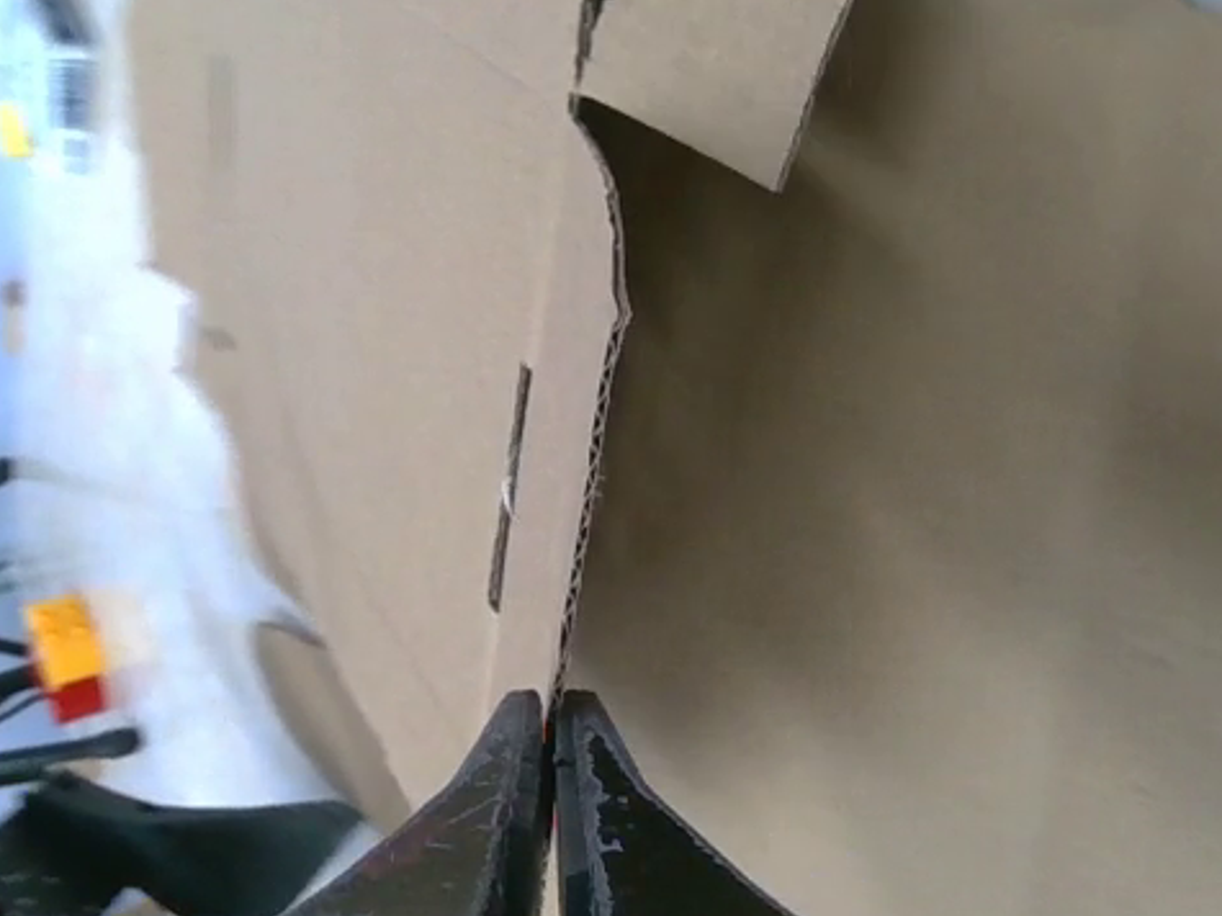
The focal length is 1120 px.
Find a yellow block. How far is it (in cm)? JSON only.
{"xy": [57, 618], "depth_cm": 71.1}
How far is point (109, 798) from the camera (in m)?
0.40
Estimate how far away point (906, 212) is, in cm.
15.7
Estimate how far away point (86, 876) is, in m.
0.39
